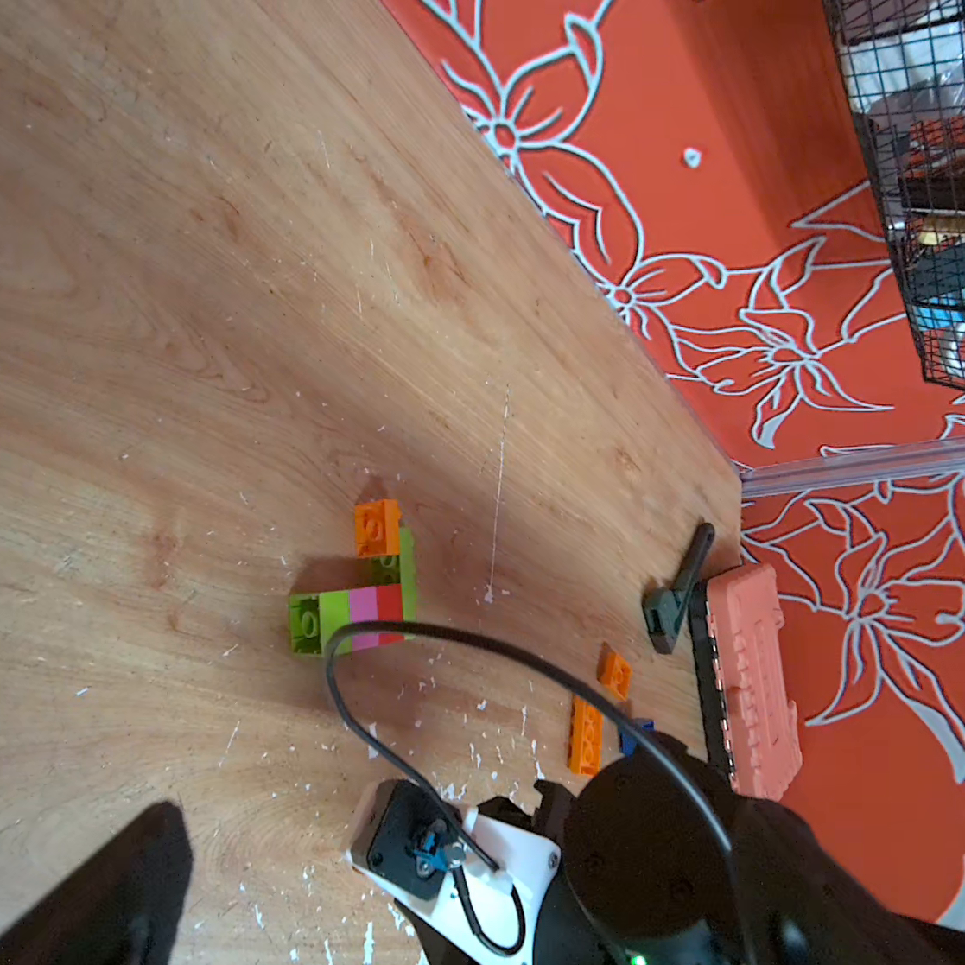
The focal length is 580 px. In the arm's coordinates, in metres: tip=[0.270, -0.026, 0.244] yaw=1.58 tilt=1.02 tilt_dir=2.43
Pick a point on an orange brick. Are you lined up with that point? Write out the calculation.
Orange brick: pixel (376, 516)
Where the gripper would land, going straight down: (64, 720)
Error right in the picture: about 0.149 m
Error up in the picture: about 0.102 m
Picture right, in the arm's axes = (cos(yaw), sin(yaw)) = (cos(1.58), sin(1.58)) = (-0.009, 1.000)
Picture up, in the arm's axes = (-sin(yaw), cos(yaw)) = (-1.000, -0.009)
Move = error right * picture right + error up * picture up = 0.149 * (-0.009, 1.000) + 0.102 * (-1.000, -0.009) = (-0.103, 0.148) m
Target = tip + move = (0.270, -0.026) + (-0.103, 0.148) = (0.167, 0.122) m
Distance to move = sqrt((-0.103)^2 + 0.148^2) = 0.180 m
Lined up (within 0.02 m)? 0.180 >= 0.02, so no
